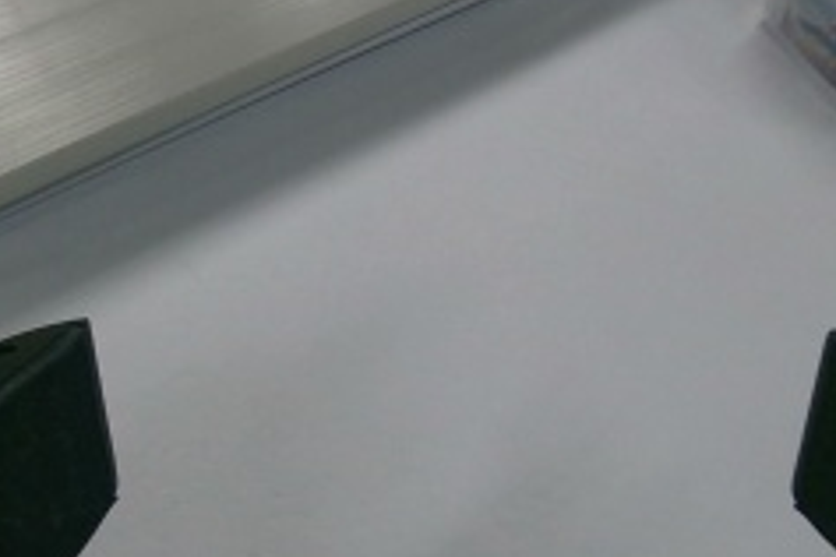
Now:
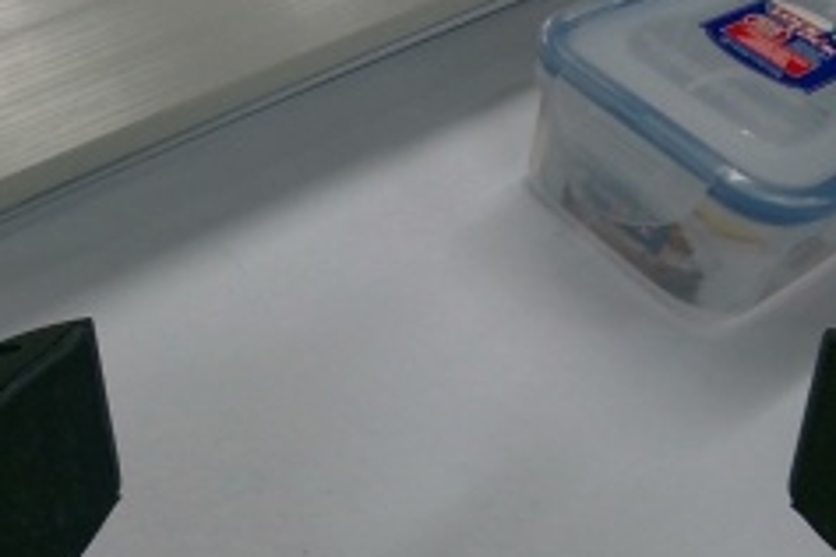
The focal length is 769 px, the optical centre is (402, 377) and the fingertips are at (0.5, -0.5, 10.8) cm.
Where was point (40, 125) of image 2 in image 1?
[2, 139]
